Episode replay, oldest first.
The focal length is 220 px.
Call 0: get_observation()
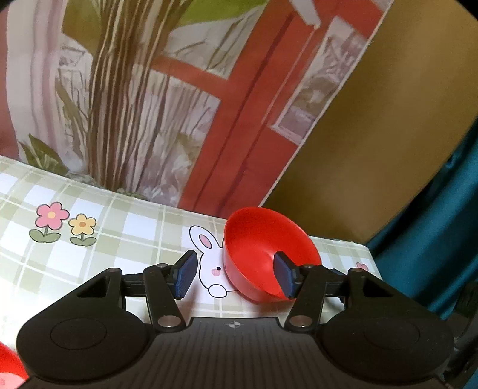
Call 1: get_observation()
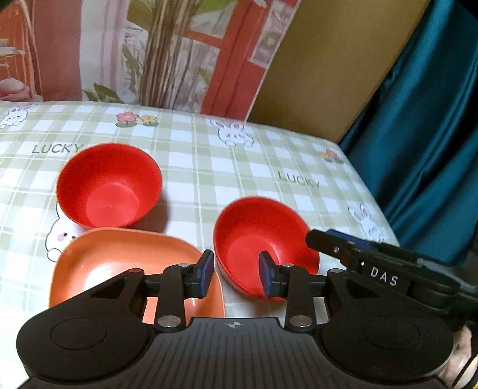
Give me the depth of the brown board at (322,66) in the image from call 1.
about 39.2 centimeters
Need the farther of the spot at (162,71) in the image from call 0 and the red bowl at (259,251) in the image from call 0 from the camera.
the red bowl at (259,251) in the image from call 0
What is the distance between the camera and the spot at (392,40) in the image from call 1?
about 31.8 centimeters
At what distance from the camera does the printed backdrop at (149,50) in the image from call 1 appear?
about 31.7 centimeters
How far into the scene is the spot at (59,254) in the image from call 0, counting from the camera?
about 15.1 centimeters
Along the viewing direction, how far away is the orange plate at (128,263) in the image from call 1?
about 18.7 centimeters
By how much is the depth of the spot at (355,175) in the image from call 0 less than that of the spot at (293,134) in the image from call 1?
20.3 centimeters
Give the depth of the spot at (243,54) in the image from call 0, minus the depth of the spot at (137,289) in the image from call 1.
9.1 centimeters
